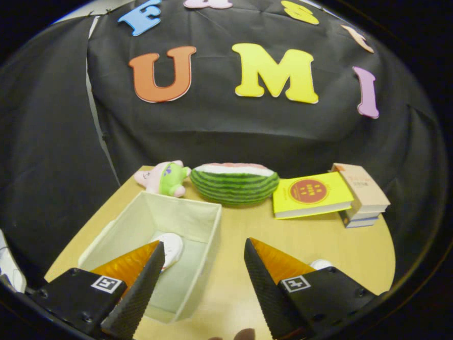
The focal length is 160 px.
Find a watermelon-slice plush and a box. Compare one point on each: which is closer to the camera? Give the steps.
Watermelon-slice plush: at (230, 183), depth: about 46.3 cm
Box: at (157, 214), depth: about 36.3 cm
Depths: 36.3 < 46.3
Closer: box
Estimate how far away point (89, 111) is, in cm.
64.2
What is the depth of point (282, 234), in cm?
40.9
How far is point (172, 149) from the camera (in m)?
0.756
